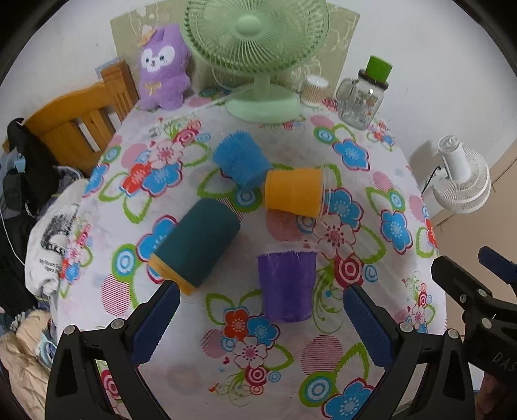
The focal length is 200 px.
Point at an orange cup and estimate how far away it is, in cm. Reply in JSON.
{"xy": [294, 192], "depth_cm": 24.2}
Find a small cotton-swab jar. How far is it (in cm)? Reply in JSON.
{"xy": [315, 90], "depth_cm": 38.0}
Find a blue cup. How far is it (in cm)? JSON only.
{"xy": [240, 160], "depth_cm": 26.0}
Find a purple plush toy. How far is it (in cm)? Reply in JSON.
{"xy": [163, 69], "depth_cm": 29.6}
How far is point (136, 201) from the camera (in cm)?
28.1
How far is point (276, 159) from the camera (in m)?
0.336
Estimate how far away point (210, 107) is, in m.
0.396
